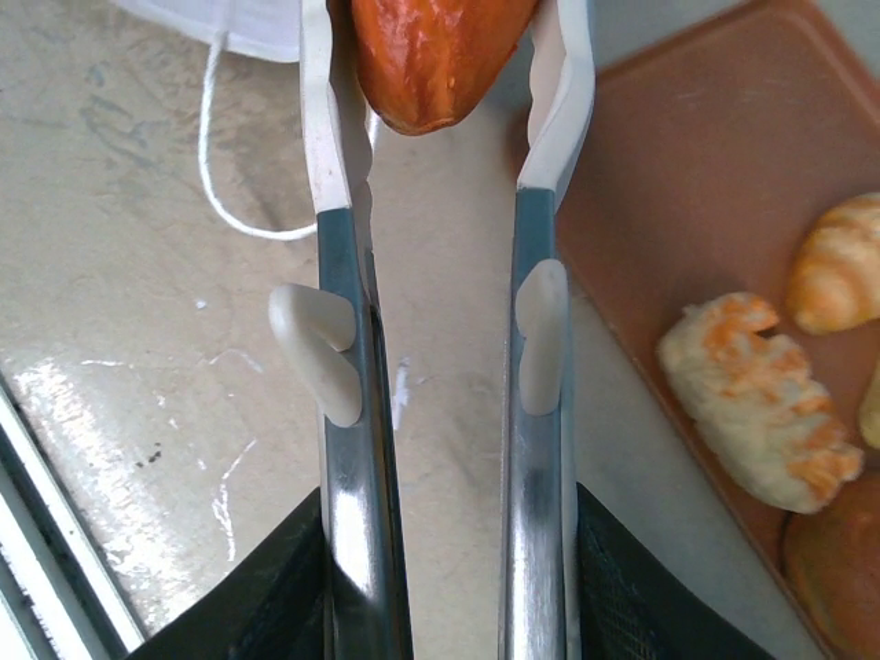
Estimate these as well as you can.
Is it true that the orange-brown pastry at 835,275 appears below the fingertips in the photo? no
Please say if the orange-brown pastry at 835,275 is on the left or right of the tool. right
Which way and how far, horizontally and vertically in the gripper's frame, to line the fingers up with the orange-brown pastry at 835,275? 21.5 centimeters right, then 3.9 centimeters down
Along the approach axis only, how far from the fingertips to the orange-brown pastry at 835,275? 21.0 centimeters
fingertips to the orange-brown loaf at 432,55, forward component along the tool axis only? 5.8 centimeters
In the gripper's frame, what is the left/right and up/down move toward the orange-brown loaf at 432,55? 0.4 centimeters left, then 7.1 centimeters up
